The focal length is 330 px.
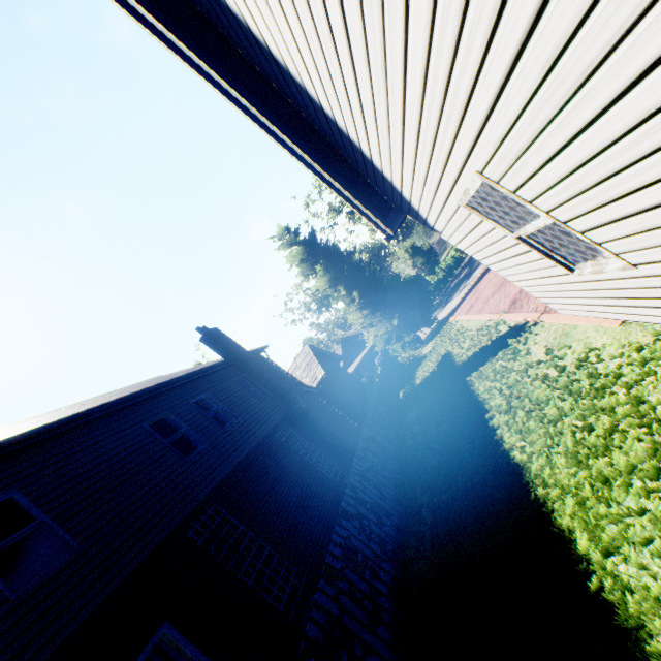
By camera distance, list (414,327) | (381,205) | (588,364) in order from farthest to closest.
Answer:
(414,327), (381,205), (588,364)

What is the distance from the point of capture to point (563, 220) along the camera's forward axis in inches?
112

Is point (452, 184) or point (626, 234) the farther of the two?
point (452, 184)

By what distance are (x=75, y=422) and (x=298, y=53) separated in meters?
8.34

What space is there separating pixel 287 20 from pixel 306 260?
2284cm

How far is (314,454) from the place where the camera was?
40.2 feet

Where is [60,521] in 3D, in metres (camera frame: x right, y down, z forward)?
(-4.78, 3.37, 5.85)

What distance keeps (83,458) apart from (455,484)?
7.52 m

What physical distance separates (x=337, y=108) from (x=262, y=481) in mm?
9268

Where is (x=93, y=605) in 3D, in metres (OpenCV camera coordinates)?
(-3.68, 4.28, 5.14)

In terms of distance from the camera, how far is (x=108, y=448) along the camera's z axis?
7.62 m

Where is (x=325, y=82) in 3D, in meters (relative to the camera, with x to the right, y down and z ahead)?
(-0.05, -2.41, 3.20)

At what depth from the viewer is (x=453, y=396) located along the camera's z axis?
26.2 feet

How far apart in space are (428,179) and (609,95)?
94.9 inches

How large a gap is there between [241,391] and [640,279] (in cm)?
1237

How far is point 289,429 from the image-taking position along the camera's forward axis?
42.3 feet

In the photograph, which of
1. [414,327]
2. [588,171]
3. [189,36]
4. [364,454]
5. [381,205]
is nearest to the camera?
[588,171]

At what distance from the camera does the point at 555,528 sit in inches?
114

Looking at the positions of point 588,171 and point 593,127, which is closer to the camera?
point 593,127

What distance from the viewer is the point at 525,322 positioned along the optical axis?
7.33 metres

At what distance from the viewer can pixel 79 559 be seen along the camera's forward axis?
5535mm

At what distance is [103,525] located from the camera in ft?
20.3

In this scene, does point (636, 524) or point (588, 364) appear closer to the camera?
point (636, 524)
